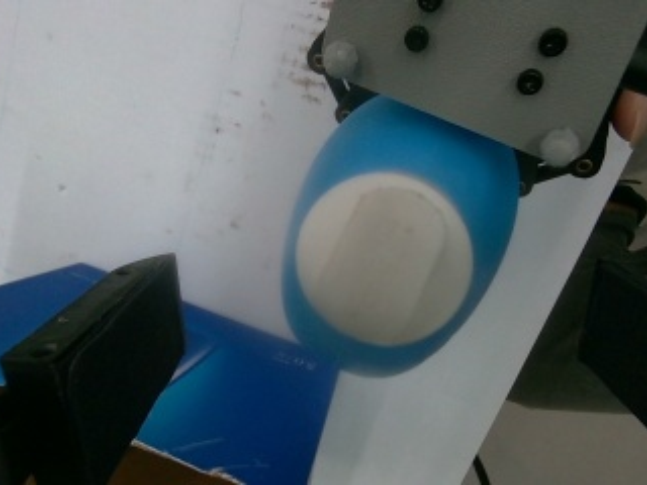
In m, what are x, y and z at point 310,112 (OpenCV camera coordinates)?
(-0.010, -0.099, 0.333)

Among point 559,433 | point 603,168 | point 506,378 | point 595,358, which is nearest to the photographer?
point 595,358

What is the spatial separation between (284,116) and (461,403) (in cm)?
27.3

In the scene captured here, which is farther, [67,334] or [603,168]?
[603,168]

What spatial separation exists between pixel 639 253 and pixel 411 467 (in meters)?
0.317

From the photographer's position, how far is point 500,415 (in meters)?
1.048

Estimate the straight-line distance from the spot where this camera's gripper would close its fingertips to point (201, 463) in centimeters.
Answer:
16.8

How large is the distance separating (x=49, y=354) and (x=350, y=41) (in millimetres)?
88

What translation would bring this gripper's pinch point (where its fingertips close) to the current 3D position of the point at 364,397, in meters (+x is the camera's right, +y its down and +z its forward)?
(0.022, 0.125, 0.259)

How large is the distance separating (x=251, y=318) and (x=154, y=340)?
0.951 ft

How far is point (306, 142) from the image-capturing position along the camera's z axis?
338 millimetres

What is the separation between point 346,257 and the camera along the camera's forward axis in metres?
0.097

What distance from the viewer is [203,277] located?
0.374 meters

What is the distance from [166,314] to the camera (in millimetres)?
94

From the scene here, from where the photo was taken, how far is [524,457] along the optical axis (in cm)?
106.1

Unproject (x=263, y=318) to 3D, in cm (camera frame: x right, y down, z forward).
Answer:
(-5.0, 6.4, 37.2)

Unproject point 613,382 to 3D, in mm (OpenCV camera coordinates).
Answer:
(58, 28, 85)

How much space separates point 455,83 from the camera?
0.100m

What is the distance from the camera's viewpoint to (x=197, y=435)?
237 millimetres

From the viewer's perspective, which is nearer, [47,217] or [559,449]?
[47,217]

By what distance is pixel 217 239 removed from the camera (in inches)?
14.36

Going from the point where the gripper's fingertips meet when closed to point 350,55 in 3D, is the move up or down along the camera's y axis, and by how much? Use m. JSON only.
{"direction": "up", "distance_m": 0.050}

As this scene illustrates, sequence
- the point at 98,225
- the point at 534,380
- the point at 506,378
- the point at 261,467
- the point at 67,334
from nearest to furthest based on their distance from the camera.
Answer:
1. the point at 67,334
2. the point at 261,467
3. the point at 506,378
4. the point at 98,225
5. the point at 534,380

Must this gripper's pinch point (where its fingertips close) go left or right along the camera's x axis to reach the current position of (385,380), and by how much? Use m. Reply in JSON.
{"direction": "right", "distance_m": 0.038}

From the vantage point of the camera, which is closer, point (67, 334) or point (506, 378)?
point (67, 334)

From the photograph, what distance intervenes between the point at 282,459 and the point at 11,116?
356mm
